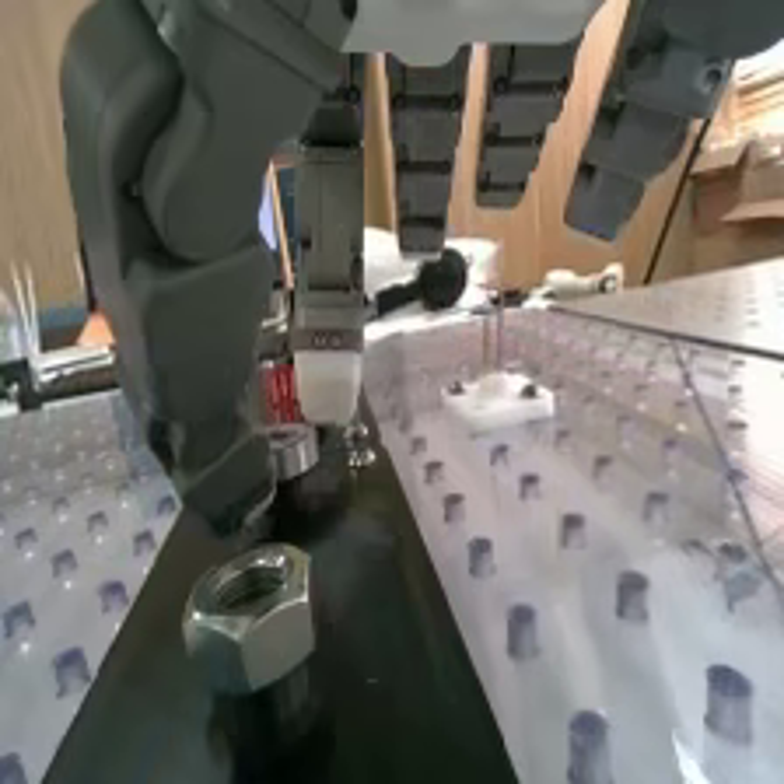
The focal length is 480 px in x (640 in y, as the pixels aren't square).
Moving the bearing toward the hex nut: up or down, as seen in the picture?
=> down
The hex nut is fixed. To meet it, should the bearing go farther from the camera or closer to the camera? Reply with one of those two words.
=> closer
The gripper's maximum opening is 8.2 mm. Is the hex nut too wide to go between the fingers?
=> Yes.
